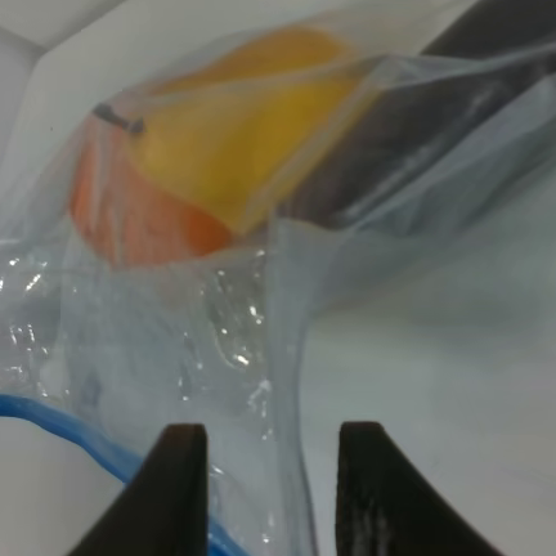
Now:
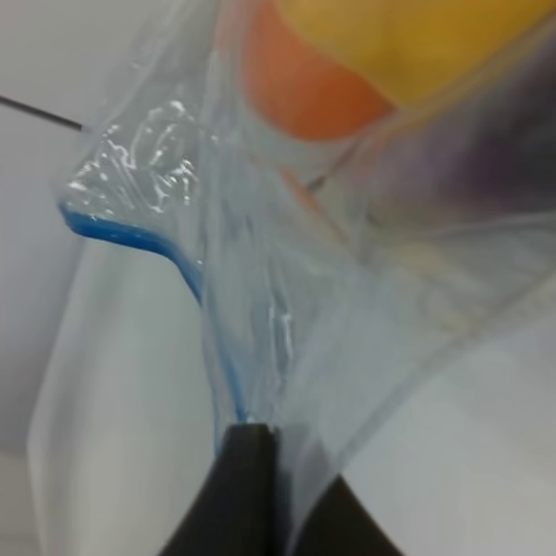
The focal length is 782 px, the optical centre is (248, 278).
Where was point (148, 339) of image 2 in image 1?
[5, 476]
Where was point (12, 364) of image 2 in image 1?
out of view
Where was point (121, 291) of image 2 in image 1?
out of view
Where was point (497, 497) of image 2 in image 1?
hidden
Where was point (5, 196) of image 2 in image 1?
out of view
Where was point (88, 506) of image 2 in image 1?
out of view
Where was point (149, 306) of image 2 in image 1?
[6, 443]
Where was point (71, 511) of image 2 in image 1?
out of view
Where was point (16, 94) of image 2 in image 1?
out of view
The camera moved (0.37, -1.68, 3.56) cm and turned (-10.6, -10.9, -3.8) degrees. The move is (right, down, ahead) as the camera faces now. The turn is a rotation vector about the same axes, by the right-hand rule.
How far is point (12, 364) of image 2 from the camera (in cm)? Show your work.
Same point in image 1: out of view, so can't triangulate
Depth by eye ≈ 85.5 cm
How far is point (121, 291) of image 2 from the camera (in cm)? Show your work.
Same point in image 1: out of view, so can't triangulate
Depth by eye ≈ 58.6 cm
